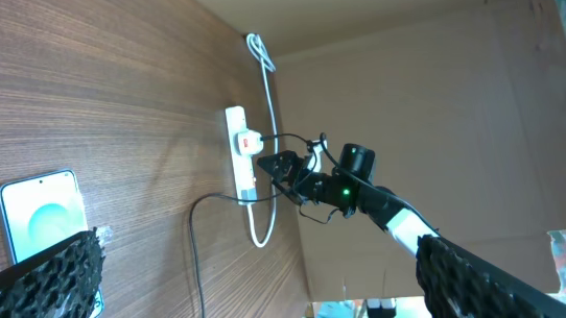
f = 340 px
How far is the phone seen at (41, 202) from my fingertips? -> 280 millimeters.
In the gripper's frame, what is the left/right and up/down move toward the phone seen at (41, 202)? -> 196 millimeters to the left, then 113 millimeters down.
